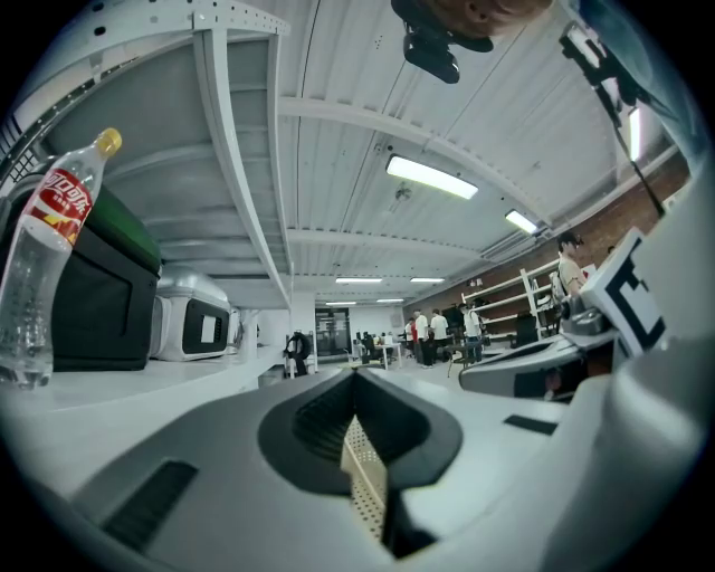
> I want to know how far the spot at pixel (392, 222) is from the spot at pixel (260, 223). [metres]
2.24 m
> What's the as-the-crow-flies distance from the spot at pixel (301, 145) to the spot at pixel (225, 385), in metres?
1.98 m
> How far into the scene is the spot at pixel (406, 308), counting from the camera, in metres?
5.45 m
